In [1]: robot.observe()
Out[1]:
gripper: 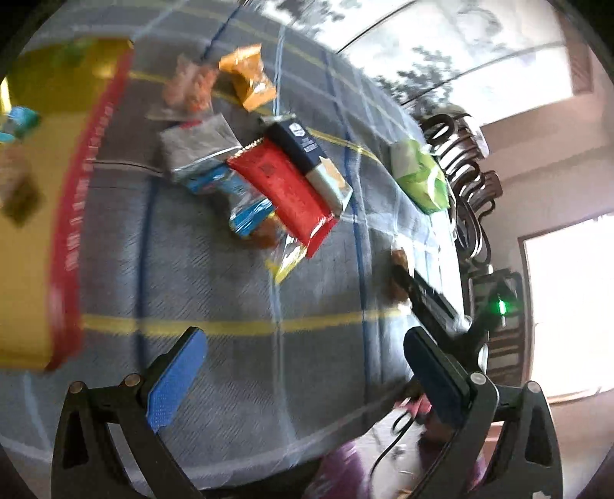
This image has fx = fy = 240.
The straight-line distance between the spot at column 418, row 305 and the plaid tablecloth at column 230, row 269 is 7.4 inches.
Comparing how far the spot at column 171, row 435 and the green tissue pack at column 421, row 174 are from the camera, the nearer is the spot at column 171, row 435.
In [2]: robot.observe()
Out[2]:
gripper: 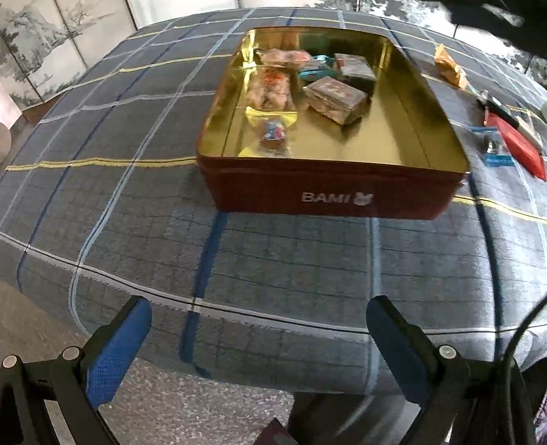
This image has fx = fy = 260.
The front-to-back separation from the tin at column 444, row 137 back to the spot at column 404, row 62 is 1.9 inches.
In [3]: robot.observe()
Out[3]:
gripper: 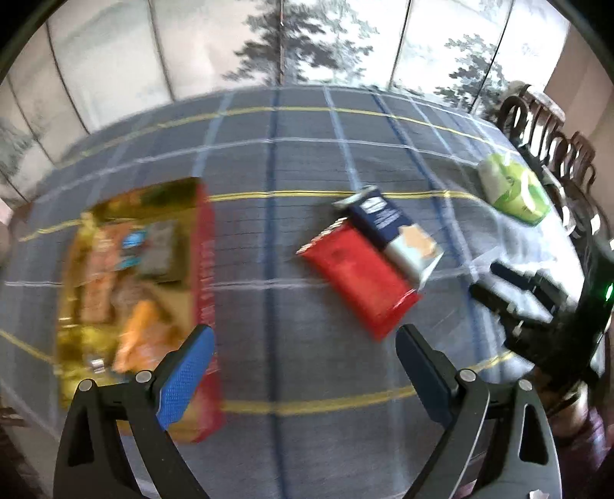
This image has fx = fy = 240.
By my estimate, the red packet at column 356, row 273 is 8.2 inches from the camera.
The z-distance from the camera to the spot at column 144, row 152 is 12.0 inches.
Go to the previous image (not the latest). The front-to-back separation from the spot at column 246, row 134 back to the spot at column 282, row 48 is 2.3 inches.
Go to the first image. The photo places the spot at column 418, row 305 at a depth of 9.0 inches.
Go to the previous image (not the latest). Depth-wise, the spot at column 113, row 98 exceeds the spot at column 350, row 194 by 5.2 inches.
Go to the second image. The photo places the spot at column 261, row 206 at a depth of 6.5 inches.
